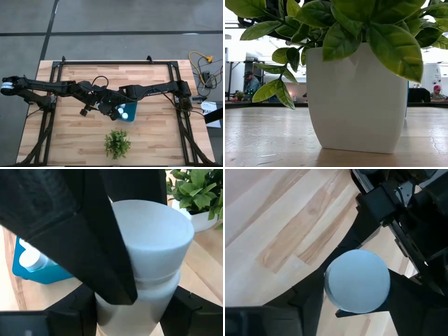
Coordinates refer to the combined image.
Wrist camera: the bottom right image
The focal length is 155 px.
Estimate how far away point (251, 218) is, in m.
0.269
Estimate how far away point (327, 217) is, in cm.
34.2
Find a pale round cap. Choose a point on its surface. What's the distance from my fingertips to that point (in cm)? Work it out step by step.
Where the fingertips would meet: pixel (356, 275), depth: about 10.9 cm
Pale round cap: pixel (356, 280), depth: about 8.8 cm
Forward = object depth - fingertip depth = 8.8 - 10.9 = -2.1 cm
Right of the fingertips: about -0.2 cm
Down from the fingertips: about -0.1 cm
Straight-line distance = sqrt(forward^2 + right^2 + down^2) = sqrt((-2.1)^2 + (-0.2)^2 + (-0.1)^2) = 2.1 cm
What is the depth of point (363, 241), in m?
0.118
